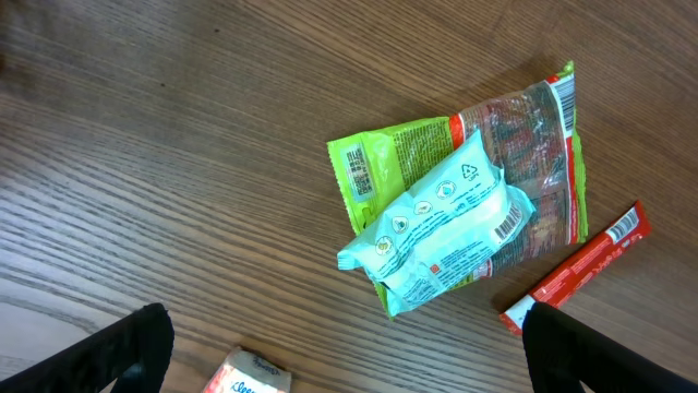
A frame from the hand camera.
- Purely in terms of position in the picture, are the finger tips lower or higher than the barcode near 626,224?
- Lower.
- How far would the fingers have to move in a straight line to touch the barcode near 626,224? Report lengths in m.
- Around 0.307 m.
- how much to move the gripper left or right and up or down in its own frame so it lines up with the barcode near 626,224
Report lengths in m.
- Right 0.232 m; down 0.077 m.
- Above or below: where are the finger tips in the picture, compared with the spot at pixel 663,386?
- Above.
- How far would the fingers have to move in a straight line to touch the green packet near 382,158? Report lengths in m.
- Around 0.153 m.
